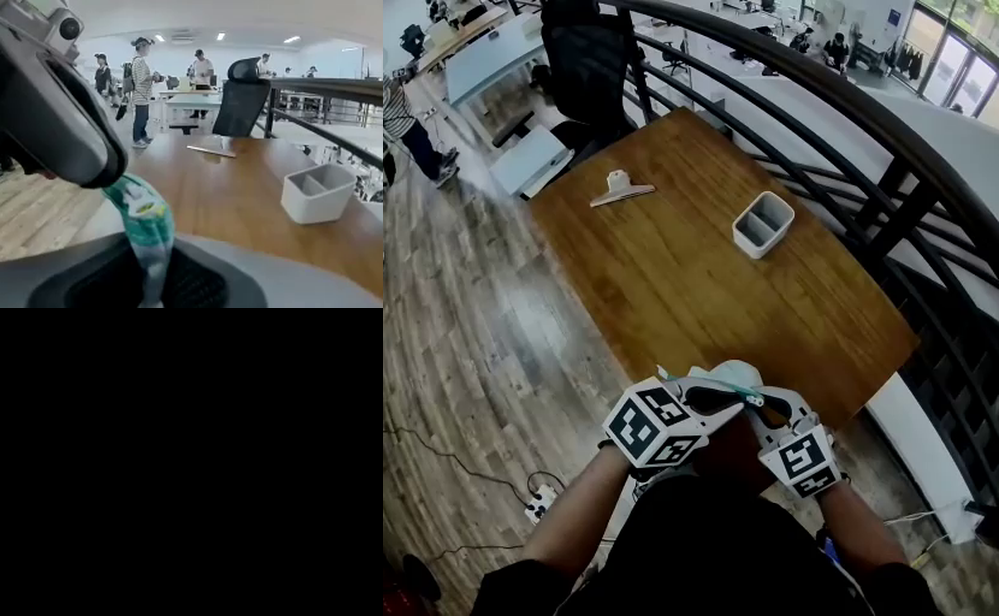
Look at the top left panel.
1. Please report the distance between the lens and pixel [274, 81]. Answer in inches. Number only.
43.9
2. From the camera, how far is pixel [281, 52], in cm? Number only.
420.9
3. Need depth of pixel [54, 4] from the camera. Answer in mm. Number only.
92
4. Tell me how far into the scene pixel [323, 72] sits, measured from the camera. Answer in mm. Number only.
4125
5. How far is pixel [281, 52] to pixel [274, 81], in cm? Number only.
404.7
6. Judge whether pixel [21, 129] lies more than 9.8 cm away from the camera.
no
